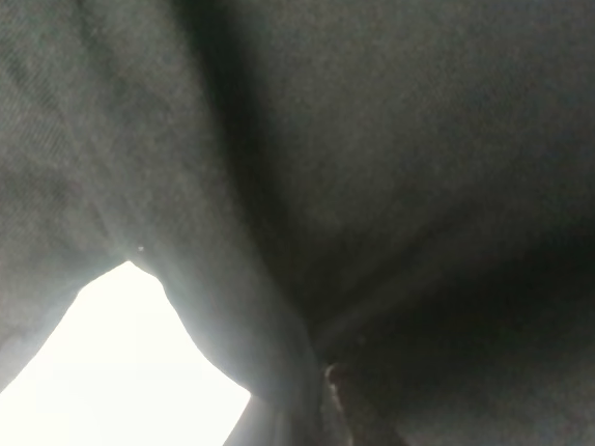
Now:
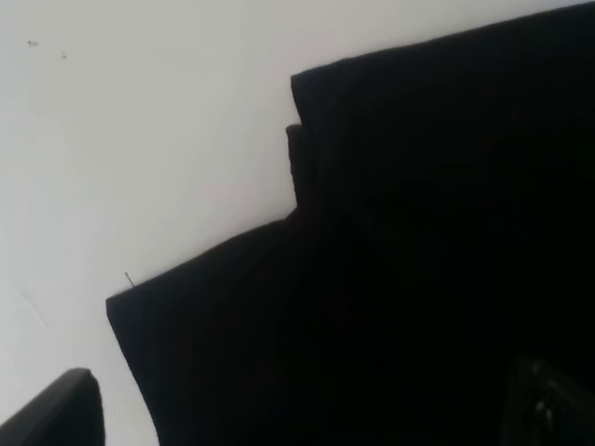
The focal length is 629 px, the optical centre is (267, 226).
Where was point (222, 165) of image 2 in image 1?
out of view
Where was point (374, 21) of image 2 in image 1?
out of view
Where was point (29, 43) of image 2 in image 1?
out of view
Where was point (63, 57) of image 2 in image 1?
out of view
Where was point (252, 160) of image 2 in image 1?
out of view
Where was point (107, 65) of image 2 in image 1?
out of view
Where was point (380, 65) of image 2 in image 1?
out of view
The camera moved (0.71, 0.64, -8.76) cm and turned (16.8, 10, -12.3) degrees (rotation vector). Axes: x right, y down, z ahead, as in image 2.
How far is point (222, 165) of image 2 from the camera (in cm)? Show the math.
Match in image 1: out of view, so can't triangulate
Estimated depth ≈ 19.8 cm
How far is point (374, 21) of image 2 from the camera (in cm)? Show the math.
Match in image 1: out of view, so can't triangulate
Estimated depth ≈ 20.1 cm
